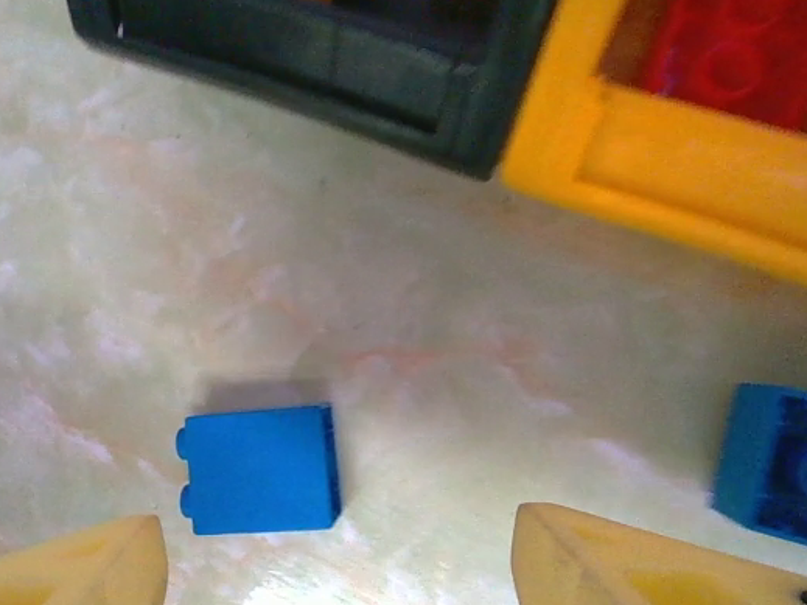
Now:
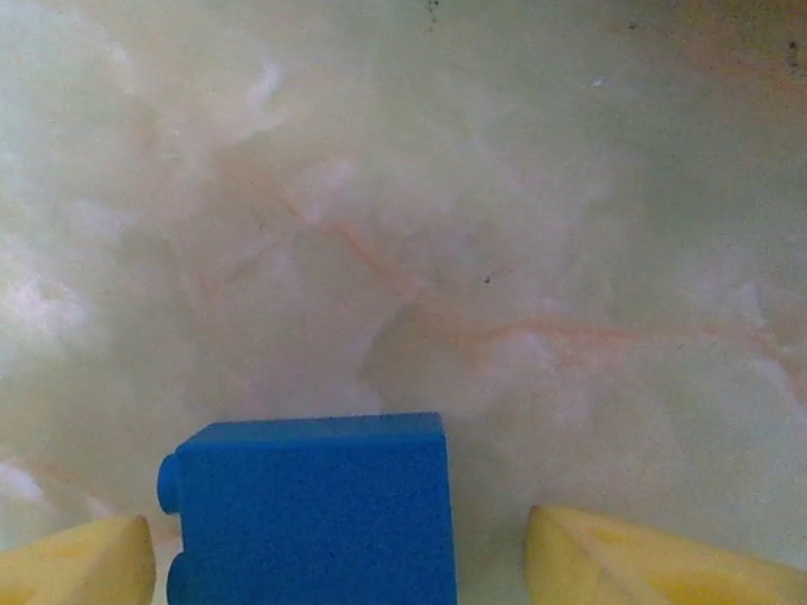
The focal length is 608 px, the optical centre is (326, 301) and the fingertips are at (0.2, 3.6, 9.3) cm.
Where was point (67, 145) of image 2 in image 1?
[130, 260]
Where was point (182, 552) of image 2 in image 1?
[188, 483]
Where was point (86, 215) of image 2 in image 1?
[139, 298]
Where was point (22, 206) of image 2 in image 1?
[104, 294]
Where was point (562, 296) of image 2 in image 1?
[395, 335]
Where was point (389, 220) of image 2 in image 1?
[302, 296]
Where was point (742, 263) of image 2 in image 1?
[489, 314]
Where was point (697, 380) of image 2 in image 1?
[468, 378]
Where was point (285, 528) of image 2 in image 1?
[241, 463]
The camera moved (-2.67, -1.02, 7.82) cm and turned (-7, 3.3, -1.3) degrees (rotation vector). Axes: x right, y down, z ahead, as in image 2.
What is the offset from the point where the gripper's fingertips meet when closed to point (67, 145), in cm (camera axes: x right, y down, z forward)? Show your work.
In image 1: (130, 260)
Lens distortion: small
Corrected for the turn = (130, 260) rotated by (7, -3.3, 1.3) degrees = (89, 178)
Parallax in y = 178 - 145 = 33 px
Pixels from centre = 178 - 301 = -123 px
Depth = (focal length × move down - pixels from centre × move ahead) / parallax = (608 × (-1.02) - (-123) × 7.82) / 33 = (-620.16 - (-961.86)) / 33 = 341.7 / 33 = 10.4 cm
Right of the camera = (x - centre x) × depth / focal length = (67 - 326) × 10.4 / 608 = -4.4 cm
Down from the camera = (y - centre y) × depth / focal length = (145 - 301) × 10.4 / 608 = -2.7 cm
From the fingertips = (right, down, depth) - fingertips = (-4.4, -2.7, 10.4) - (0.2, 3.6, 9.3) = (-4.6, -6.3, 1.1) cm
Between the fingers? no
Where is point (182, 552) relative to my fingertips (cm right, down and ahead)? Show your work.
In image 1: (188, 483)
Lens distortion: small
Corrected for the turn = (188, 483) rotated by (7, -3.3, 1.3) degrees = (152, 403)
Parallax in y = 403 - 552 = -149 px
Pixels from centre = 403 - 301 = 102 px
Depth = (focal length × move down - pixels from centre × move ahead) / parallax = (608 × (-1.02) - 102 × 7.82) / (-149) = (-620.16 - 797.64) / (-149) = -1417.8 / (-149) = 9.5 cm
Right of the camera = (x - centre x) × depth / focal length = (182 - 326) × 9.5 / 608 = -2.2 cm
Down from the camera = (y - centre y) × depth / focal length = (552 - 301) × 9.5 / 608 = 3.9 cm
From the fingertips = (right, down, depth) - fingertips = (-2.2, 3.9, 9.5) - (0.2, 3.6, 9.3) = (-2.4, 0.3, 0.2) cm
Between the fingers? maybe
